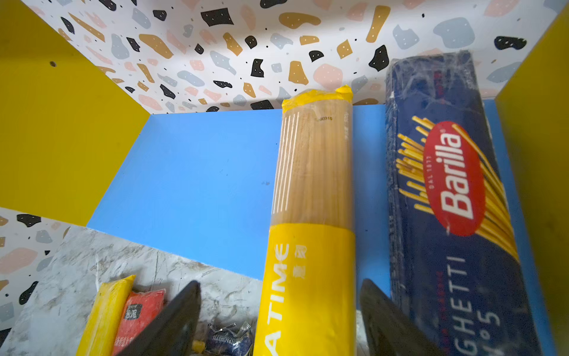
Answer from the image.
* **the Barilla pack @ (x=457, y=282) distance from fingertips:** 10.3 centimeters.
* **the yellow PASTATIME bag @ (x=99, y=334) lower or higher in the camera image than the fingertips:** Lower.
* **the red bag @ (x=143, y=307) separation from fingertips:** 36.9 centimeters.
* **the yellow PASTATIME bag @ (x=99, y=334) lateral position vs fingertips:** Left 30.8 centimeters.
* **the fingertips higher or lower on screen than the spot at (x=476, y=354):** Higher.
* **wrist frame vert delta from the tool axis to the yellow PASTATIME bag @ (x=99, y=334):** Down 29.4 centimeters.
